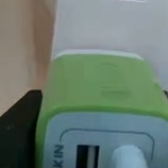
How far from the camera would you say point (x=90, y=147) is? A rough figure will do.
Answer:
8 centimeters
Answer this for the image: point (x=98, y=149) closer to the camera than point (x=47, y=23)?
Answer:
yes
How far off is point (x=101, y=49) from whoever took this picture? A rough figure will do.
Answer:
10 centimeters
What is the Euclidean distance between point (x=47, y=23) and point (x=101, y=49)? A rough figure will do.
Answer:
4 centimeters
